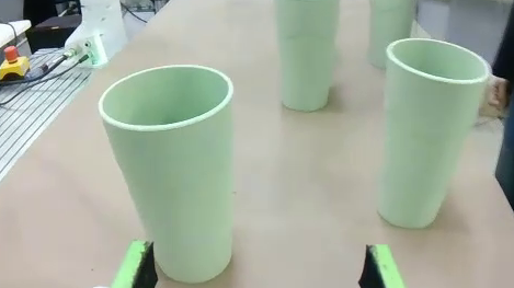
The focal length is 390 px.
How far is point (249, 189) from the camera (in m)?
0.409
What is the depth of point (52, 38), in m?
2.328
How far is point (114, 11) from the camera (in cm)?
101.7
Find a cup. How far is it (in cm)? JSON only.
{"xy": [193, 220], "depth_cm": 26.6}
